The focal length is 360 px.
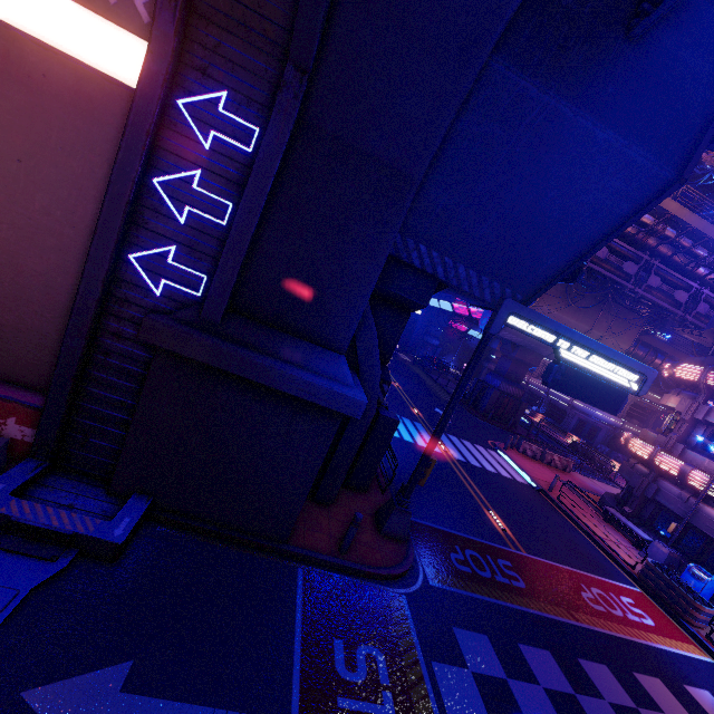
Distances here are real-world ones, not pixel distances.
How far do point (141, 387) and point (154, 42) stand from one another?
6.03 meters

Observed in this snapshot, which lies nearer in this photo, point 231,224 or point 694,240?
point 231,224

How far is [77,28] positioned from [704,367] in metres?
25.9

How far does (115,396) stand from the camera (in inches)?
286

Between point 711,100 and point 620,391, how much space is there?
6.82 meters

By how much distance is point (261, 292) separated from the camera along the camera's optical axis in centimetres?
722

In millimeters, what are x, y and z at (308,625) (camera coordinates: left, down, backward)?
(917, 5070, -6746)

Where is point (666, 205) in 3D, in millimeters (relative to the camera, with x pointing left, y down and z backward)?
(-19742, -9640, -22766)

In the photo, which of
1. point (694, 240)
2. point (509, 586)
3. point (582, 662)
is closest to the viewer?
point (582, 662)

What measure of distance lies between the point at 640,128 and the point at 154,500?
12.5 metres

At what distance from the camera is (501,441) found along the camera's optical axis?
91.6 ft

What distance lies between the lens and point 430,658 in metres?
7.16

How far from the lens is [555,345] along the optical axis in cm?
965

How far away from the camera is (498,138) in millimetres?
7488

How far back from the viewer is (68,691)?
4.54 m

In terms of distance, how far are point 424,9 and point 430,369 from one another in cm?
4596

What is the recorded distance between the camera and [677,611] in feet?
42.0

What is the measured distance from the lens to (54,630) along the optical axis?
5.06 metres

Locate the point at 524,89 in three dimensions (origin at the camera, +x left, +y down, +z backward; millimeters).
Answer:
(-3171, -5046, -6742)

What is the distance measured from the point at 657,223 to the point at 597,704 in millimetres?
27144

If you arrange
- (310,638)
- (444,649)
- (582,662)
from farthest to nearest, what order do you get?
(582,662), (444,649), (310,638)

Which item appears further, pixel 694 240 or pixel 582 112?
pixel 694 240

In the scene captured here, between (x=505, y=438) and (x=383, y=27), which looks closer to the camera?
(x=383, y=27)
